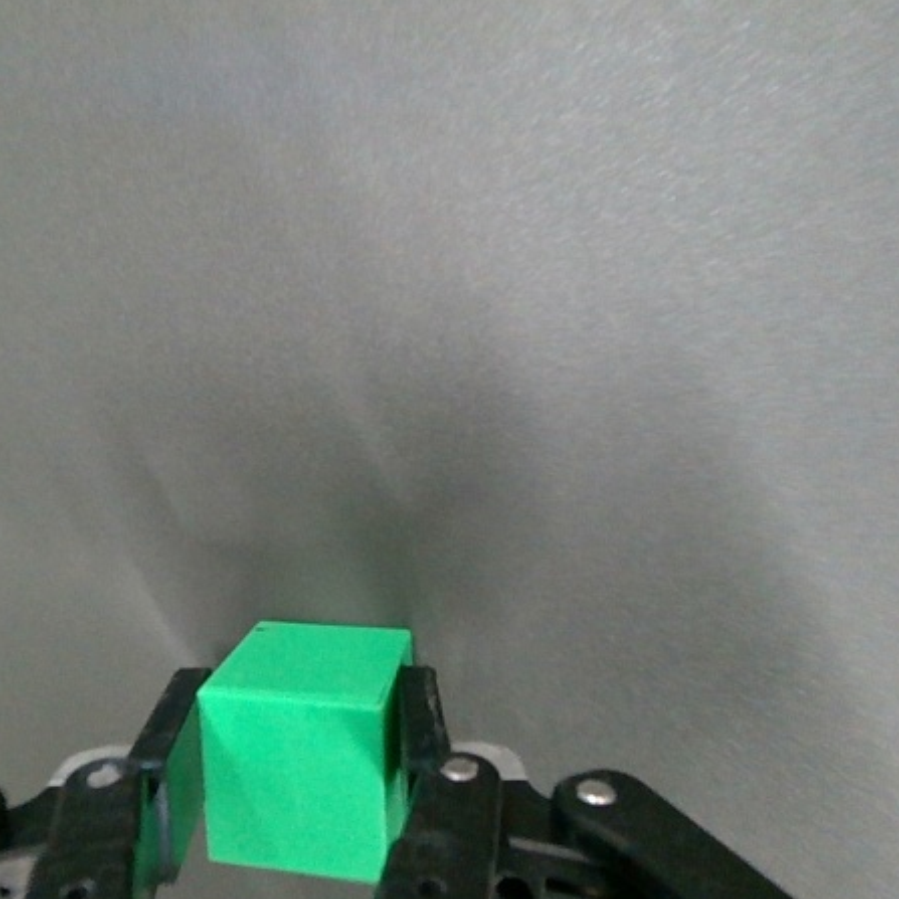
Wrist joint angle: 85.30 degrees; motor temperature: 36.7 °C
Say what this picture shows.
A black robot gripper holds a bright green cube in front of a plain grey surface.
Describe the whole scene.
A plain grey surface fills most of the view, with soft, blurry shadows across it. At the bottom, a black gripper with metal screws has a green cube between its two fingers. Nothing else is lying on the surface.
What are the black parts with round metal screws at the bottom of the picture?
The gripper's fingers and linkages
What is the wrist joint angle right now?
The wrist joint angle is 85.30 degrees.
